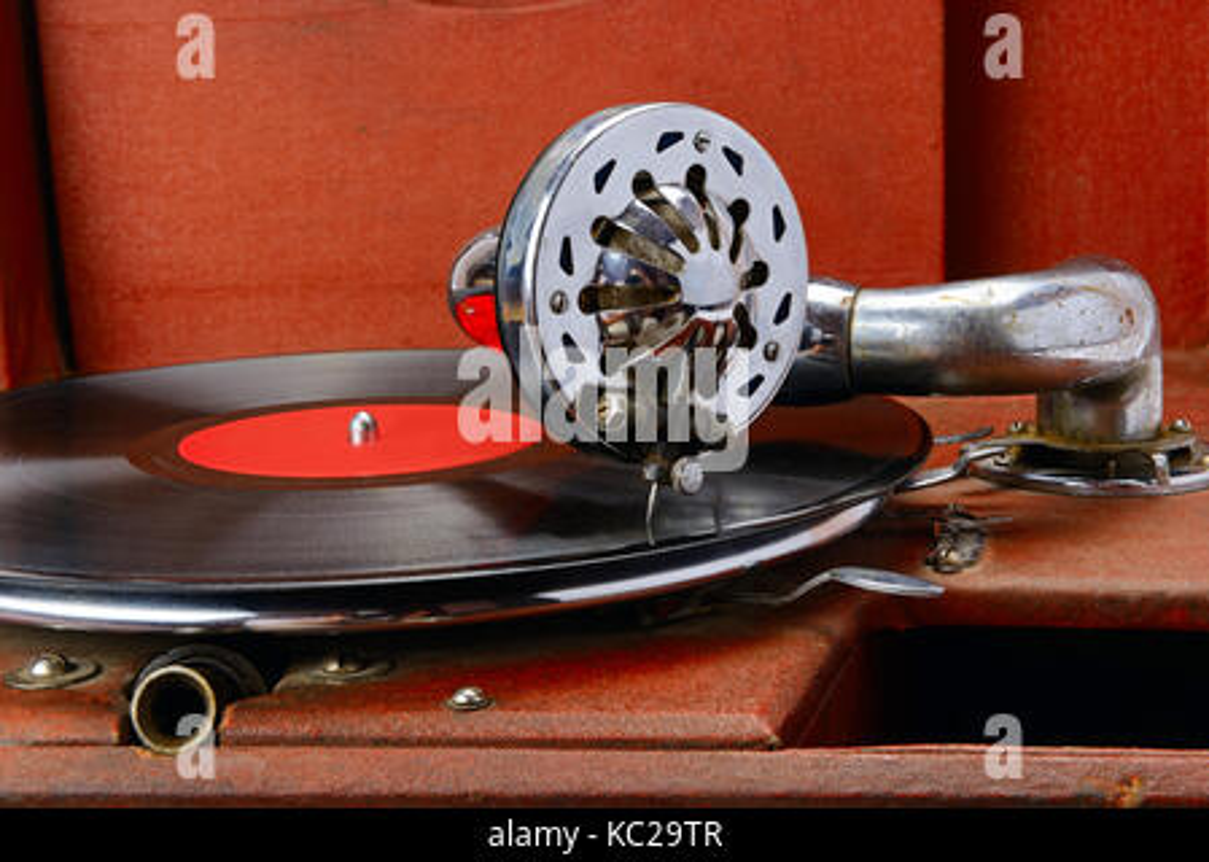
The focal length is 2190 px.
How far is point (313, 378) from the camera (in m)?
0.542
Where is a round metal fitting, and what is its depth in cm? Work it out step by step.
Position in the image: (652, 268)
Opposite edges: (639, 106), (682, 448)
Span in the image = √((682 − 639)² + (448 − 106)²) = 345 px
Real span ≈ 6.0 cm
Depth = focal length × real span ÷ span in the image = 2190 × 6.0 ÷ 345 = 38.1 cm
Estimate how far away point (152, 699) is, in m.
0.353
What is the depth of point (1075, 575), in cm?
40.2
